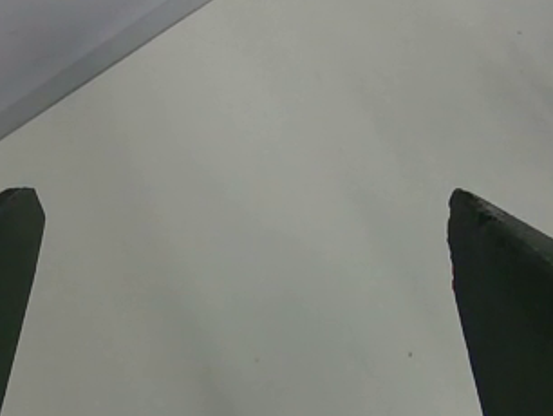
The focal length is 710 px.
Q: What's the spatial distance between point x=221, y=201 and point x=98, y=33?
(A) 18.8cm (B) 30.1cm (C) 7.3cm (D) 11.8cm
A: (A)
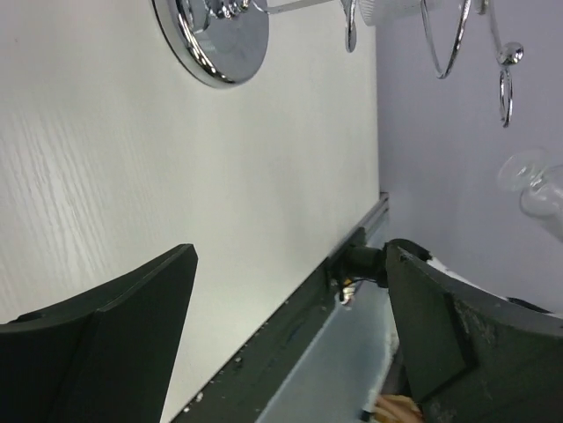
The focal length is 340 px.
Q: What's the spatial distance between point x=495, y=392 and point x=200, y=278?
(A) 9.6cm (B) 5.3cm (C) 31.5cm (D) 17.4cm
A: (C)
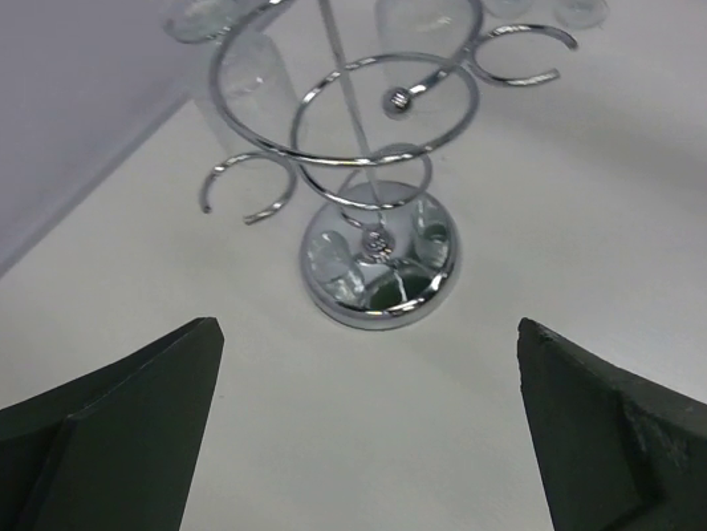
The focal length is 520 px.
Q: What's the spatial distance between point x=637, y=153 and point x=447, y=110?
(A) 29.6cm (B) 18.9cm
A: (B)
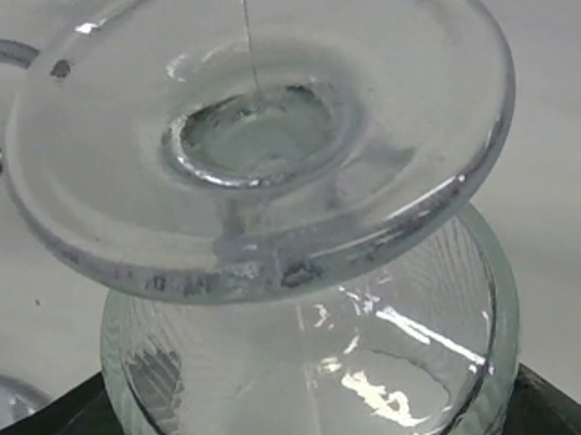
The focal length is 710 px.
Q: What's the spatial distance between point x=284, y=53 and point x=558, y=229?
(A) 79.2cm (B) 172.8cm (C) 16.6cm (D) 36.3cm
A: (D)
